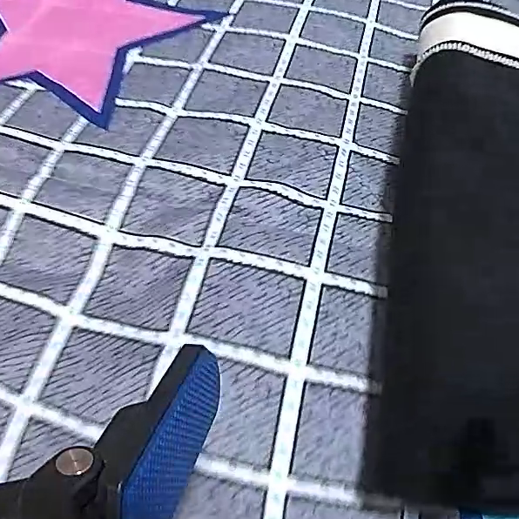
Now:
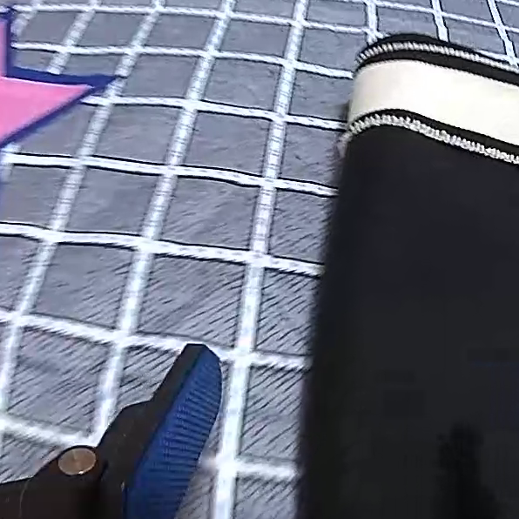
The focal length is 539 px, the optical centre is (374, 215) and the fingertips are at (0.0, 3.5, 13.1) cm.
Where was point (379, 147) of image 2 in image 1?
[441, 69]
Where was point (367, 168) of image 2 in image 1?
[432, 87]
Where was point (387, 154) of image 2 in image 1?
[453, 74]
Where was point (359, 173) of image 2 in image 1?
[425, 92]
